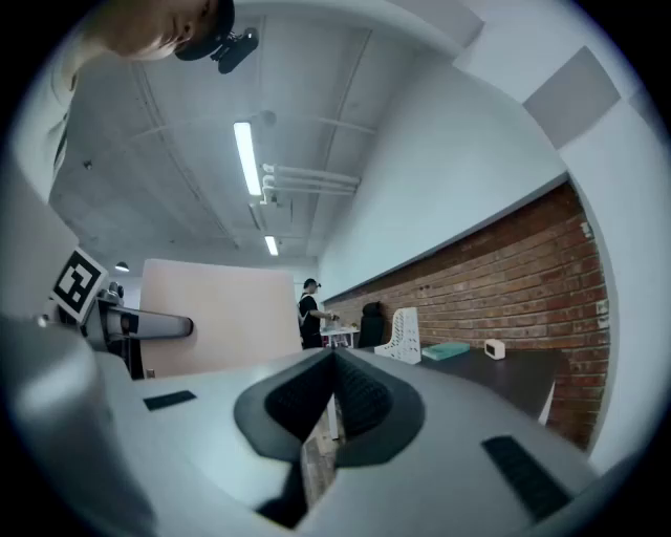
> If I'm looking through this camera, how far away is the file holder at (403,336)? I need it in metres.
Roughly 0.744 metres from the viewpoint.
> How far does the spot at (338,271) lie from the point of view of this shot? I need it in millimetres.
Roughly 3226 millimetres.
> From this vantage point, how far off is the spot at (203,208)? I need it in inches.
Depth: 113.9 inches.
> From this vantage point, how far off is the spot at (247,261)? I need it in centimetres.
The camera is 526.1 centimetres from the spot at (247,261).
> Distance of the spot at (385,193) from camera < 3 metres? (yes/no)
yes
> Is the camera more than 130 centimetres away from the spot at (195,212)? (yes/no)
yes
